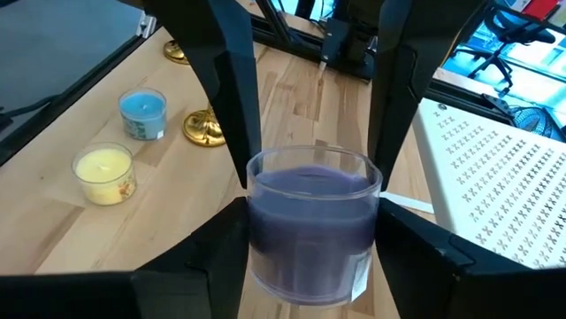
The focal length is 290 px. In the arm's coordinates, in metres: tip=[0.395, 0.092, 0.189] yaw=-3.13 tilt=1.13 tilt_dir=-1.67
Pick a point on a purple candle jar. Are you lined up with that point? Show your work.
Purple candle jar: at (313, 182)
Where the gripper would land if it went straight down: (316, 208)
Offset right in the picture: about -0.002 m
Offset up in the picture: about 0.007 m
Picture right, in the arm's axes = (cos(yaw), sin(yaw)) = (cos(-3.13), sin(-3.13)) = (-1.000, -0.012)
Picture up, in the arm's axes = (-sin(yaw), cos(yaw)) = (0.012, -1.000)
Move = offset right * picture right + offset up * picture up = -0.002 * (-1.000, -0.012) + 0.007 * (0.012, -1.000) = (0.002, -0.007) m
Goal = tip + move = (0.395, 0.092) + (0.002, -0.007) = (0.397, 0.085) m
Distance to move = sqrt(0.002^2 + (-0.007)^2) = 0.007 m
Lined up (within 0.02 m)? 0.007 < 0.02, so yes
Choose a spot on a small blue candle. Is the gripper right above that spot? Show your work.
Small blue candle: at (142, 101)
Where the gripper would land if it went straight down: (316, 208)
Offset right in the picture: about -0.155 m
Offset up in the picture: about 0.227 m
Picture right, in the arm's axes = (cos(yaw), sin(yaw)) = (cos(-3.13), sin(-3.13)) = (-1.000, -0.012)
Picture up, in the arm's axes = (-sin(yaw), cos(yaw)) = (0.012, -1.000)
Move = offset right * picture right + offset up * picture up = -0.155 * (-1.000, -0.012) + 0.227 * (0.012, -1.000) = (0.158, -0.225) m
Goal = tip + move = (0.395, 0.092) + (0.158, -0.225) = (0.553, -0.133) m
Distance to move = sqrt(0.158^2 + (-0.225)^2) = 0.275 m
Lined up (within 0.02 m)? 0.275 >= 0.02, so no
